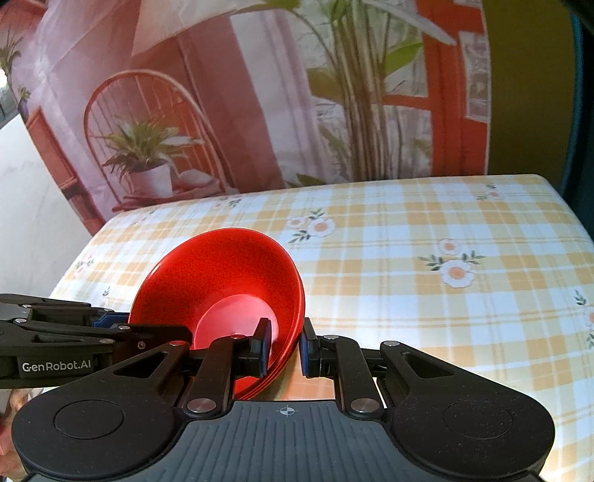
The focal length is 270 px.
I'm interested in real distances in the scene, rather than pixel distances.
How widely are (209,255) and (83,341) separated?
0.325 feet

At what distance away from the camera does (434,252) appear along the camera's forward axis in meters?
0.271

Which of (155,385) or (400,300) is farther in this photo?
(400,300)

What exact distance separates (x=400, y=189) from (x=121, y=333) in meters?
0.383

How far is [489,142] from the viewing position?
1.107ft

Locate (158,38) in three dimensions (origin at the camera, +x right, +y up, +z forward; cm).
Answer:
(-22.9, 40.4, 34.5)

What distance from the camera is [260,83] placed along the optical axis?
0.397 m

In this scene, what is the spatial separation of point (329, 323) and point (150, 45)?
0.554 metres

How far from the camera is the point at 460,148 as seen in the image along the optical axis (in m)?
0.366

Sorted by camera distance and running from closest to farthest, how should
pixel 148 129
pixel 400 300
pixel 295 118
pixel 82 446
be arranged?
pixel 82 446 → pixel 400 300 → pixel 295 118 → pixel 148 129

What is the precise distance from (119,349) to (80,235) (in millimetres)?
1179

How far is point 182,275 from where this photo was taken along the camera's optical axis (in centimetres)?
17.8

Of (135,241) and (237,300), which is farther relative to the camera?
(135,241)

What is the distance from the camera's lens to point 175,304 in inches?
6.93

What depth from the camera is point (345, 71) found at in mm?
346

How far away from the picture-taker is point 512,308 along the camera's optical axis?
0.193 m

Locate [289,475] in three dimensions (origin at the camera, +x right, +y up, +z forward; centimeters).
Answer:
(0.1, -3.8, 3.8)
